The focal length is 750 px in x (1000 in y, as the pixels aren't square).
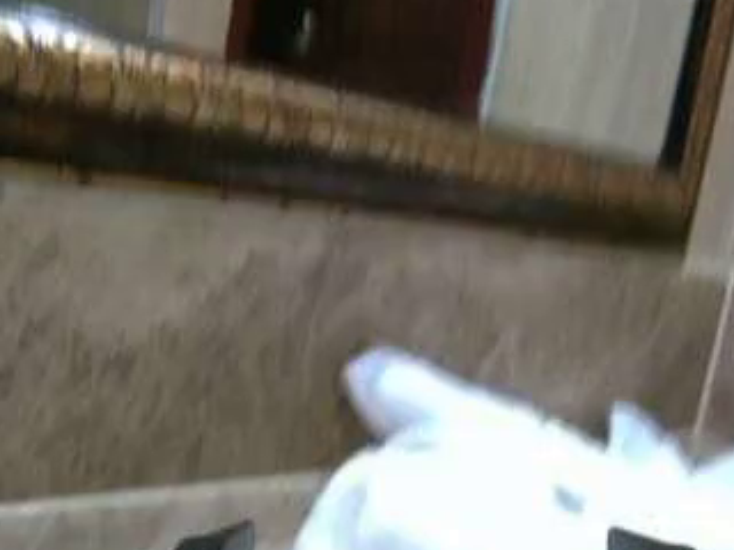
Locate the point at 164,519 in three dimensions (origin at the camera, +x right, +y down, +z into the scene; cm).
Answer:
(-9.7, 8.8, 36.0)

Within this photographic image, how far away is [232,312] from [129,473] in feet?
0.248

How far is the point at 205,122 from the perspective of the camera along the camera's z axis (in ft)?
1.117

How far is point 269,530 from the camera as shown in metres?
0.374

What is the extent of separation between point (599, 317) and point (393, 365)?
0.192 metres

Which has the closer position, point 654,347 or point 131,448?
point 131,448

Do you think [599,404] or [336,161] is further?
[599,404]

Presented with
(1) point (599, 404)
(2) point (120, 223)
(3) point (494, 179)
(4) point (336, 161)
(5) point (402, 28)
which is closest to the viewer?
(2) point (120, 223)

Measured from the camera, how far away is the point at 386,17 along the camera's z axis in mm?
1226

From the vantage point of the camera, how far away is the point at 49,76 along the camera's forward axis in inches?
11.96

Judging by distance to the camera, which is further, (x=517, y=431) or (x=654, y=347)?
(x=654, y=347)

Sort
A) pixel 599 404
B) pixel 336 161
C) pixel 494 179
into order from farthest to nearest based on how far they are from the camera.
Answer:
1. pixel 599 404
2. pixel 494 179
3. pixel 336 161

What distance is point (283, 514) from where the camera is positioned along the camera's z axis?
38.7 cm

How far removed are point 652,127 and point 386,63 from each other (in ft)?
1.961

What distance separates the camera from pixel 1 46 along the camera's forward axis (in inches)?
11.52

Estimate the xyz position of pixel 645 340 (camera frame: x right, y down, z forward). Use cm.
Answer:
(21.4, 3.8, 56.0)

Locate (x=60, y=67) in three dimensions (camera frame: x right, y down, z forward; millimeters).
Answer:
(-122, -62, 305)

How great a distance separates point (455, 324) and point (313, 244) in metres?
0.109

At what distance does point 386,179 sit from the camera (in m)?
0.402

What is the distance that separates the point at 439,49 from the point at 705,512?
0.823m

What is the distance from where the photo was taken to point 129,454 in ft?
1.177

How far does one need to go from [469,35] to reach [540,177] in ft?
1.595

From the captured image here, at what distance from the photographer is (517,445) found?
339 mm
